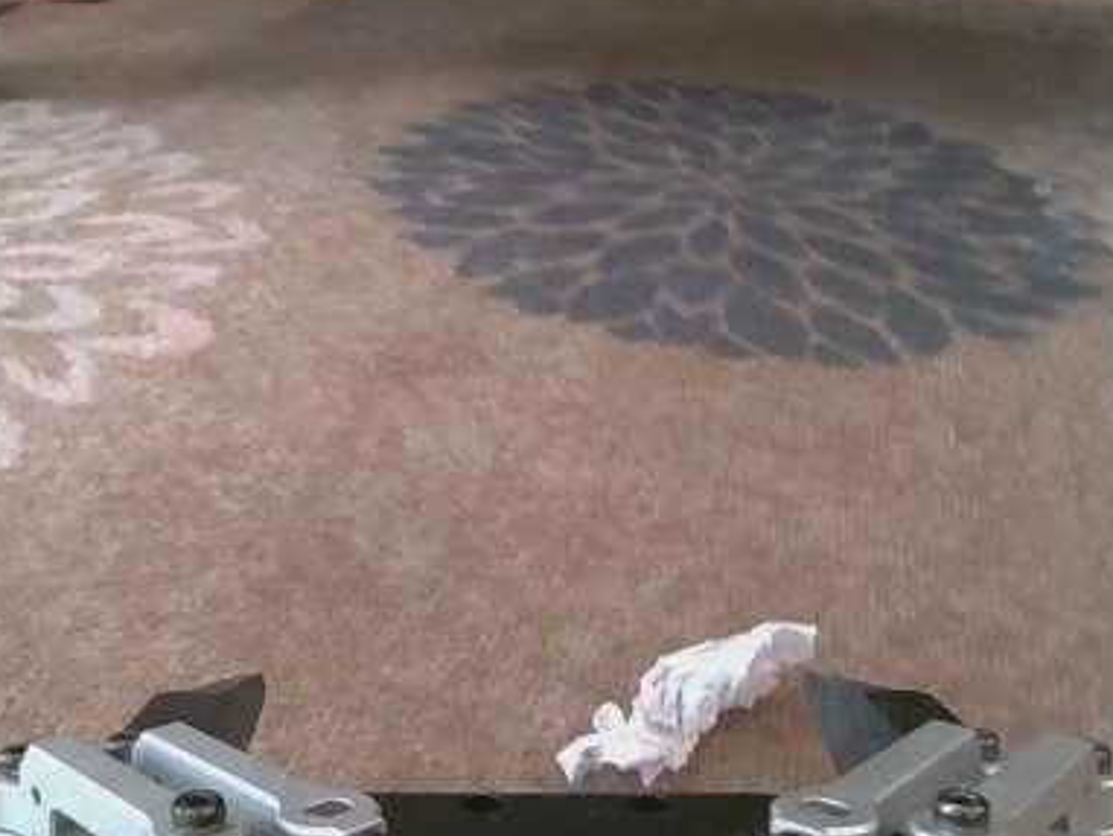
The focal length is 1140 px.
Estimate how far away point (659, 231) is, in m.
0.559
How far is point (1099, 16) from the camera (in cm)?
96.9
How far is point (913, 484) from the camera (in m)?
0.391
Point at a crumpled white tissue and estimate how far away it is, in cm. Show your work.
Location: (689, 700)
Opposite edges: (596, 774), (780, 621)
Size in pixels = √((780 - 596)² + (774 - 621)²) = 239 px
Physical size ≈ 6.1 cm
Depth = focal length · physical size / size in pixels = 1140 · 6.1 / 239 = 29.1 cm
